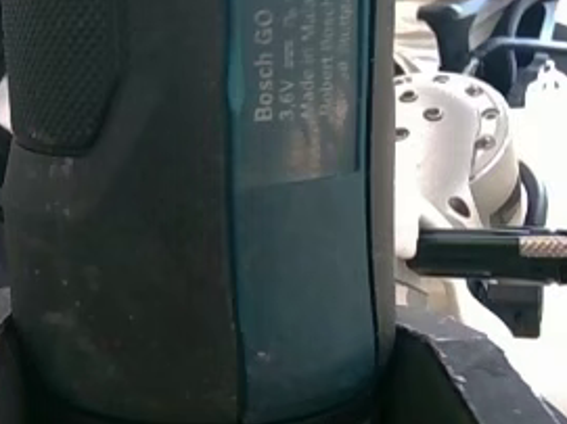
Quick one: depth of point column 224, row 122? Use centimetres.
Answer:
6.6 cm.
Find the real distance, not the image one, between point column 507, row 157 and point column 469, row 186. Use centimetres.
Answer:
1.4 cm.
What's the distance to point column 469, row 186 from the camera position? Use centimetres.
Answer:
22.8 cm.
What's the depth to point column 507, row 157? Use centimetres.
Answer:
23.3 cm.
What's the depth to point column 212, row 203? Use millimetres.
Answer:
67 mm.
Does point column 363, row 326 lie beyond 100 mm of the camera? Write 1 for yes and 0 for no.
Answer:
0
